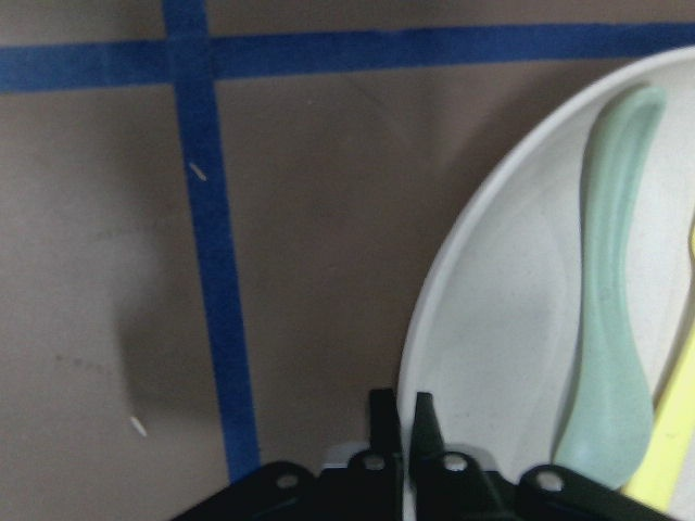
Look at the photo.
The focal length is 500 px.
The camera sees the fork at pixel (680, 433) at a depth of 188 millimeters.
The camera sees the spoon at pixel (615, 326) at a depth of 170 millimeters.
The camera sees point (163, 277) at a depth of 140 millimeters.
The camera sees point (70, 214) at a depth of 129 millimeters.
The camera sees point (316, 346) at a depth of 159 millimeters.
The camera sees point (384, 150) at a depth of 150 millimeters.
